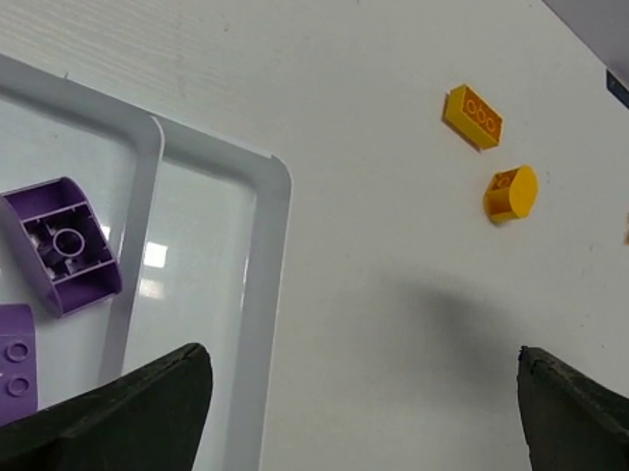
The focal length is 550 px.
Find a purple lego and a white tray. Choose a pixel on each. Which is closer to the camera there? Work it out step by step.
Purple lego: pixel (49, 227), depth ≈ 25.5 cm
White tray: pixel (190, 205), depth ≈ 34.6 cm
Comparison: 25.5 < 34.6
Closer to the camera: purple lego
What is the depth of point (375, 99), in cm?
46.7
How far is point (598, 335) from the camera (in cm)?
72.0
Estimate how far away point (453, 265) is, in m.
0.524
